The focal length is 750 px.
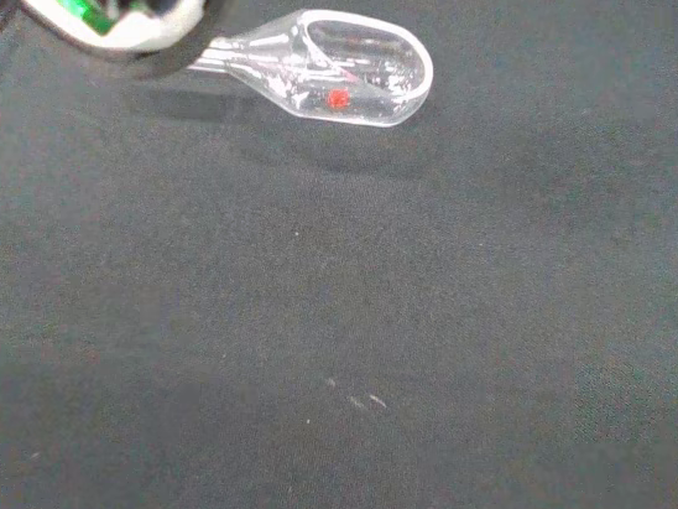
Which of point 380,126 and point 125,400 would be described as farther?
point 380,126

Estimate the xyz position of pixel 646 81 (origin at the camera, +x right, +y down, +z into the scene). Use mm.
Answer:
(114, -65, 284)

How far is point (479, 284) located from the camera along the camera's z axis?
239mm

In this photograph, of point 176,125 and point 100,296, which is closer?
point 100,296

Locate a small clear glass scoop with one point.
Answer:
(344, 67)

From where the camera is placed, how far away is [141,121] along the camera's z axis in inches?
10.79

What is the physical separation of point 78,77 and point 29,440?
0.457 feet

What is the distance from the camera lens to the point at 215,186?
25.9cm

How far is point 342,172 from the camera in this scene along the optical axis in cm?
26.2

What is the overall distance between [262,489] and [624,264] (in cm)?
13.3

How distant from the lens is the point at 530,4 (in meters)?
0.306

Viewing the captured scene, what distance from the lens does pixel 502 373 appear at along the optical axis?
223 mm

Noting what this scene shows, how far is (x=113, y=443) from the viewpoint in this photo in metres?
0.212

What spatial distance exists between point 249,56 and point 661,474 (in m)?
0.199

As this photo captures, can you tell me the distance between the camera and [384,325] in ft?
0.760

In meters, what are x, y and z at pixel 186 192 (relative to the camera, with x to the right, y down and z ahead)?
(-0.052, -0.021, 0.258)

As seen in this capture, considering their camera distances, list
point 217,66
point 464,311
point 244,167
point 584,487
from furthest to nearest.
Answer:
1. point 217,66
2. point 244,167
3. point 464,311
4. point 584,487

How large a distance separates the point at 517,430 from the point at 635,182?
0.101 meters
